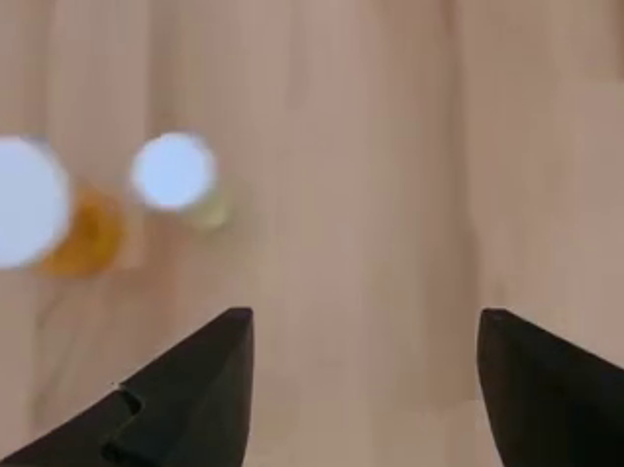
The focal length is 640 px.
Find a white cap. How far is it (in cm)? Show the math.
Location: (0, 203)
Opposite edges: (1, 138), (1, 267)
Size in pixels = 267 − 138 = 129 px
Actual size ≈ 4.4 cm
Depth = focal length × actual size / size in pixels = 640 × 4.4 / 129 = 21.8 cm
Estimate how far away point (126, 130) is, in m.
0.282
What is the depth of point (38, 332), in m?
0.267
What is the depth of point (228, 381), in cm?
8.4
